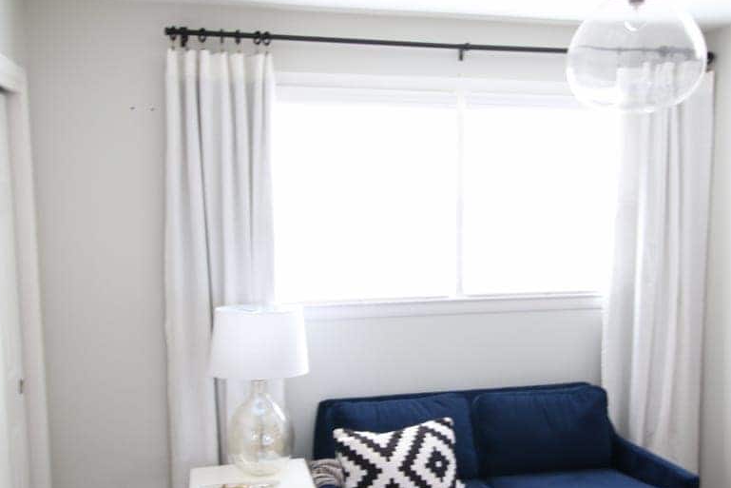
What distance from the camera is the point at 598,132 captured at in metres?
3.95

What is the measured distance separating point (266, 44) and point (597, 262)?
192cm

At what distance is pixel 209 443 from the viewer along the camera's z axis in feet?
11.3

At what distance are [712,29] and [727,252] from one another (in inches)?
43.7

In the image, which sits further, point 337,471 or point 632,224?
point 632,224

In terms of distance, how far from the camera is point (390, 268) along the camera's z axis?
3.76 meters

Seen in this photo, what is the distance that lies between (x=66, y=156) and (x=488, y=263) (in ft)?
6.40

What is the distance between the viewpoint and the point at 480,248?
3853mm

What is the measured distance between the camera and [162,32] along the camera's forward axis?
3498 millimetres

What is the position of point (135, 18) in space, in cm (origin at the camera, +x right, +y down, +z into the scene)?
(-95, -93, 347)

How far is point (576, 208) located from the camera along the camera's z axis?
3.95m

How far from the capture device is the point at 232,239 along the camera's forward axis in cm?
345

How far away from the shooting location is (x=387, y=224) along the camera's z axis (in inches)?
148

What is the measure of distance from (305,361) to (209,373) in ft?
1.36

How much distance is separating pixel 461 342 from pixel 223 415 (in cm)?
118

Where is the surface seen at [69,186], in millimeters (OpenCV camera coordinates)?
(-1228, -230, 3431)

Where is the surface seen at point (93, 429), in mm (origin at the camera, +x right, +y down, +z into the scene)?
(-1172, 809, 3463)

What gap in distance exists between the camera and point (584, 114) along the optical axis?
3.93 m

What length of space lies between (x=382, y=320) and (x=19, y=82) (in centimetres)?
179
